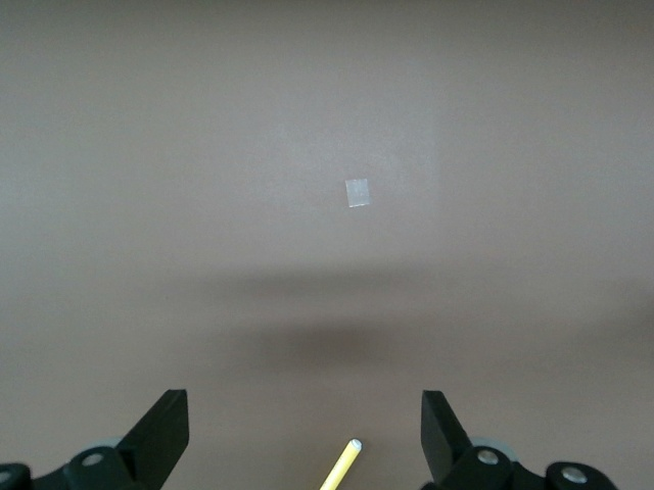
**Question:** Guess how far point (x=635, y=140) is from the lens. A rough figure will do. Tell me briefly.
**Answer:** Point (x=635, y=140) appears at a camera distance of 44 cm.

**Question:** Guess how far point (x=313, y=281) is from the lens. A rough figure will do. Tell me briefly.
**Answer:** Point (x=313, y=281) appears at a camera distance of 45 cm.

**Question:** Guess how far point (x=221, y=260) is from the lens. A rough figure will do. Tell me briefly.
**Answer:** Point (x=221, y=260) appears at a camera distance of 45 cm.

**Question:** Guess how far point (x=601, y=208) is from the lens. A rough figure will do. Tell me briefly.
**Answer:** Point (x=601, y=208) appears at a camera distance of 44 cm.

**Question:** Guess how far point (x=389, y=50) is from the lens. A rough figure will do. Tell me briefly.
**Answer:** Point (x=389, y=50) appears at a camera distance of 43 cm.

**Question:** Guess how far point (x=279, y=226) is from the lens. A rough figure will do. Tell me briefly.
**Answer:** Point (x=279, y=226) appears at a camera distance of 45 cm.

